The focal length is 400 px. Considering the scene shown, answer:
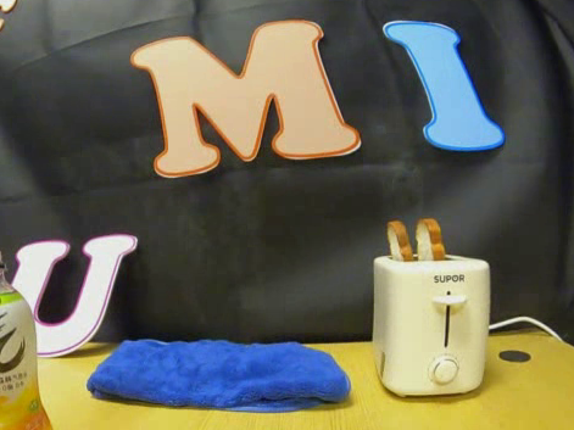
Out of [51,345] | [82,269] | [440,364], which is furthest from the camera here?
[82,269]

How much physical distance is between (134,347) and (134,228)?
0.902 ft

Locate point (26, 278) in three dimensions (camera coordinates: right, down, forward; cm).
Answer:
(-51.9, 13.3, 64.7)

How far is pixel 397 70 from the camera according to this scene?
2.278 feet

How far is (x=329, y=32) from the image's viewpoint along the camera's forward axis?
0.718m

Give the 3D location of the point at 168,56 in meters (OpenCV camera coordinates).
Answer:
(-0.201, -0.372, 0.717)

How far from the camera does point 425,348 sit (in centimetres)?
40.1

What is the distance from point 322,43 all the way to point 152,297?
662 millimetres

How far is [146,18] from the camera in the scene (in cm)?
75.1

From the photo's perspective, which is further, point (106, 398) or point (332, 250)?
point (332, 250)

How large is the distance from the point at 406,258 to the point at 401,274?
0.218 feet

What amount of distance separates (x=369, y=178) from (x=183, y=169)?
329 mm

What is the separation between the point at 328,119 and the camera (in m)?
0.686

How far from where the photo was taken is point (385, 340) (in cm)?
45.3

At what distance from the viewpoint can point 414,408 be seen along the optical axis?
0.381 m

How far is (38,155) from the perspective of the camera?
711mm

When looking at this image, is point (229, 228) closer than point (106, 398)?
No

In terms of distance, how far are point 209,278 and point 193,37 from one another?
1.831ft

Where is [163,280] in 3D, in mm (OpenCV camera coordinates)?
(-227, 138, 688)

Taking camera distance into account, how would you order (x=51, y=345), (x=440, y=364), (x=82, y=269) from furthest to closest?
1. (x=82, y=269)
2. (x=51, y=345)
3. (x=440, y=364)

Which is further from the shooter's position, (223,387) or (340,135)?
(340,135)

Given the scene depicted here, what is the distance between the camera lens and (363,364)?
549 mm

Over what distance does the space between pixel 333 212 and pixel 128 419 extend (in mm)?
485
